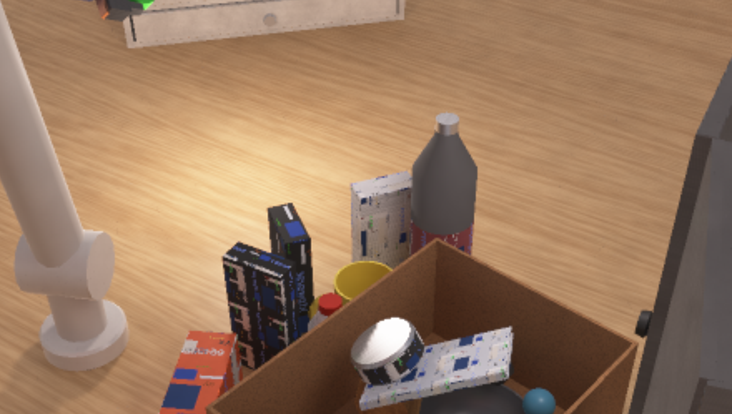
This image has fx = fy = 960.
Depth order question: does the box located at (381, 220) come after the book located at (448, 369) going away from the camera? yep
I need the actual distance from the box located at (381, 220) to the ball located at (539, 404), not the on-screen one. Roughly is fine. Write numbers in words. one foot
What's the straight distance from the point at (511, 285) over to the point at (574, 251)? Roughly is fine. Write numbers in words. one foot
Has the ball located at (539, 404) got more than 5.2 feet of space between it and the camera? nope
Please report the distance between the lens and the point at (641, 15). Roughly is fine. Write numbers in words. seven feet
